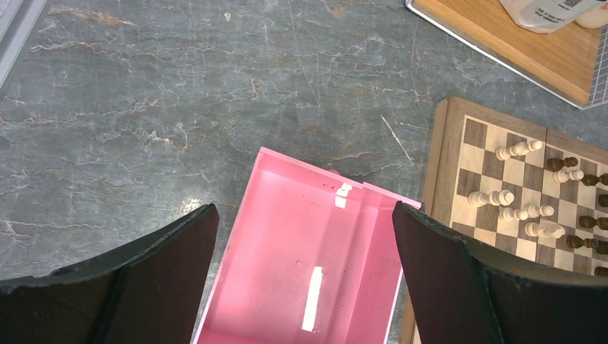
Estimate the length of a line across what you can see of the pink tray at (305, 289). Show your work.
Actual size ≈ 16.0 cm
Edge pixels: (227, 244), (395, 300)
Apparent size = √((395 - 227)² + (300 - 244)²) = 177 px
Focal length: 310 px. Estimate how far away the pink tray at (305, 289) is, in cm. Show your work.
Depth = focal length × actual size / apparent size = 310 × 16.0 / 177 = 28.0 cm
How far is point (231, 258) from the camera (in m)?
0.29
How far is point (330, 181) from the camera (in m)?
0.28
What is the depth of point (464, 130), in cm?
35.6
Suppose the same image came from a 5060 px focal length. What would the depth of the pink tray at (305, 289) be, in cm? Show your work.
Depth = focal length × actual size / apparent size = 5060 × 16.0 / 177 = 457.4 cm
